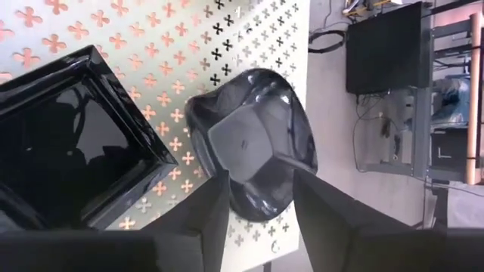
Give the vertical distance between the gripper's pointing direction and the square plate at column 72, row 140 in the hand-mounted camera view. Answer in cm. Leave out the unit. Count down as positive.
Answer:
-1.9
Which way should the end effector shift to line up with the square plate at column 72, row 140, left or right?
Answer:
left
